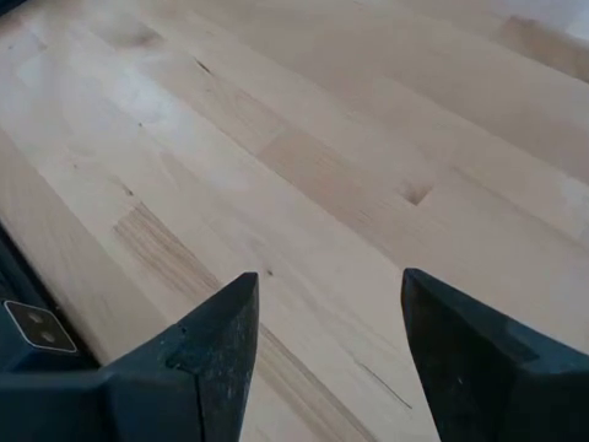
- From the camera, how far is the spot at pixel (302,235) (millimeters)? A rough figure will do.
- about 299mm
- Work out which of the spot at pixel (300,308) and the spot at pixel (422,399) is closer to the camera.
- the spot at pixel (422,399)
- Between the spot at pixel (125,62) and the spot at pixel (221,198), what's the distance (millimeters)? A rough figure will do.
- about 213mm
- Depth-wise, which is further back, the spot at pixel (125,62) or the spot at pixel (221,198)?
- the spot at pixel (125,62)
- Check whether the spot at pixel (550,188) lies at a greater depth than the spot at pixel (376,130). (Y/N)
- N
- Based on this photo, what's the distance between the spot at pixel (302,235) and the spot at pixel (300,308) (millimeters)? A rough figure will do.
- about 56mm
